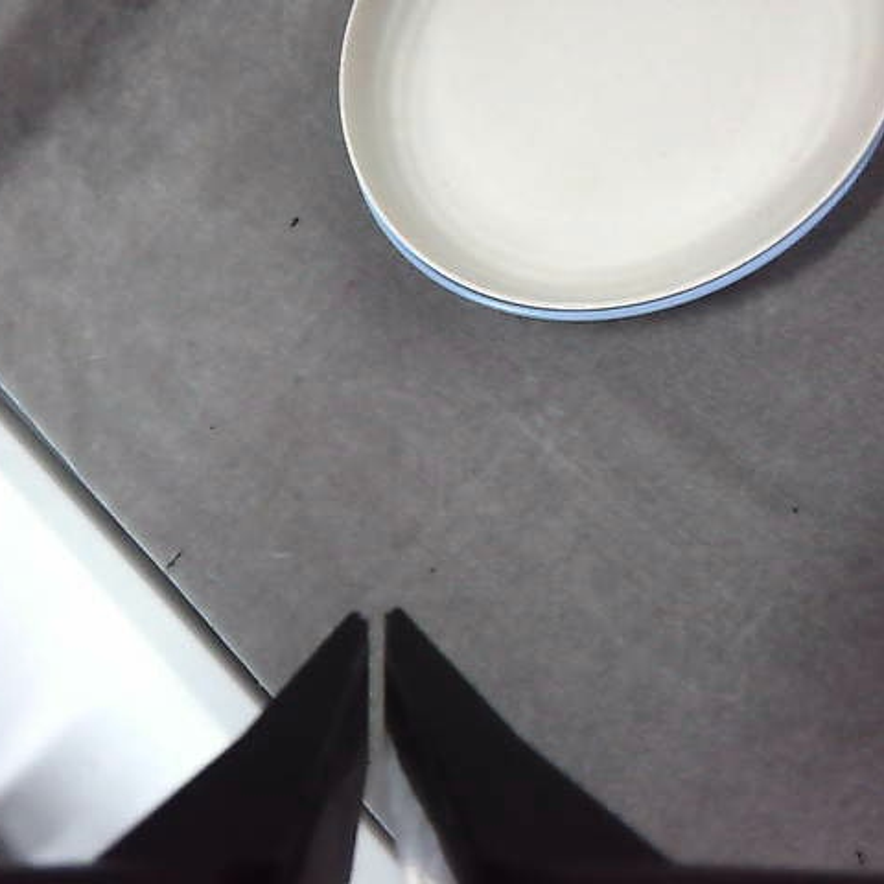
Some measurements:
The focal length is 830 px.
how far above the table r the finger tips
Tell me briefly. The tips are 19 centimeters up.
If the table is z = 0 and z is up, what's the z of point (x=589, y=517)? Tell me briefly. Its height is 0 centimeters.
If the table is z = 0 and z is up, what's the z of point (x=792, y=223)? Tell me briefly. It's 3 centimeters up.
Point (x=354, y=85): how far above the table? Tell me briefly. Its height is 3 centimeters.
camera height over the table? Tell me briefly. The camera is at 31 centimeters.
